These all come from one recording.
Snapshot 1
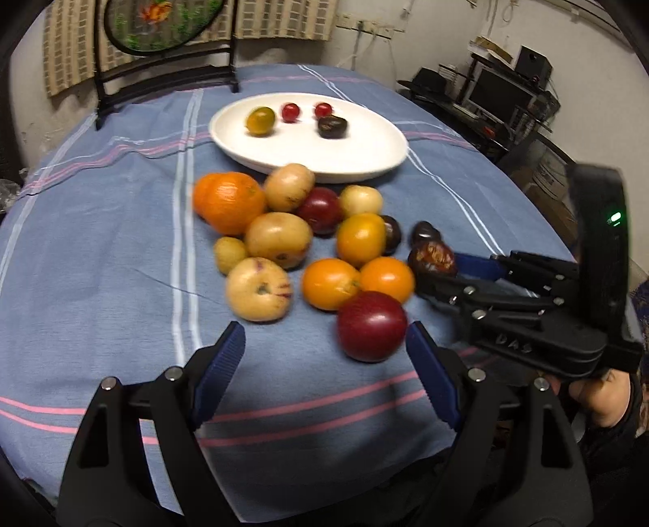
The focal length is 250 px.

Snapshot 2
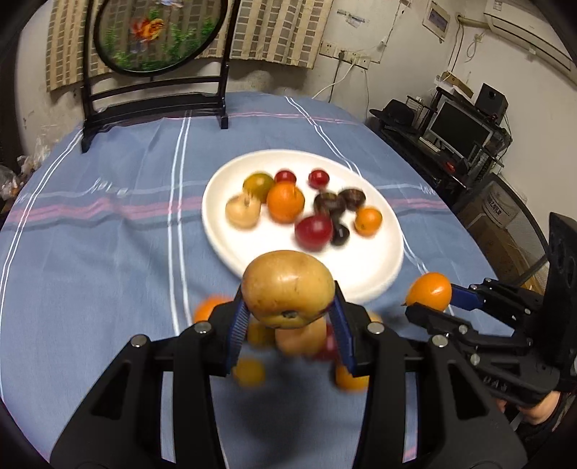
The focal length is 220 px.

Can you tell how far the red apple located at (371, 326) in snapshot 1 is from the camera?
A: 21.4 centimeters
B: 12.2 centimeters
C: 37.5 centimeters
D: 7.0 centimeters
B
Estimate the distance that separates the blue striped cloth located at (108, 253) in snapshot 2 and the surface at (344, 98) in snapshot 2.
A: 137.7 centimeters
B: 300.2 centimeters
A
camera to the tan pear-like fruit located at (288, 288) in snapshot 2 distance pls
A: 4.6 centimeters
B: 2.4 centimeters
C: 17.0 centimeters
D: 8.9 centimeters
D
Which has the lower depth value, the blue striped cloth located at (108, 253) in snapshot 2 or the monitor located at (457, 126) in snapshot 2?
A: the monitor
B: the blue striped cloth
B
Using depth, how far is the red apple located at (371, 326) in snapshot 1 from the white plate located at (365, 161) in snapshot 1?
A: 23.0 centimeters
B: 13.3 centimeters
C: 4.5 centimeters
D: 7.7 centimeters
A
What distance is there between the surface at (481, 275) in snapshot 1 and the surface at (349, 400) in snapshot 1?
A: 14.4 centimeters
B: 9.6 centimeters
A
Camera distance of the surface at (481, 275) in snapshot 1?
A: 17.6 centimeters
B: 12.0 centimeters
A
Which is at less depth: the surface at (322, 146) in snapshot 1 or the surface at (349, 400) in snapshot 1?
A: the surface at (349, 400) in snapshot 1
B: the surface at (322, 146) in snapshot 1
A
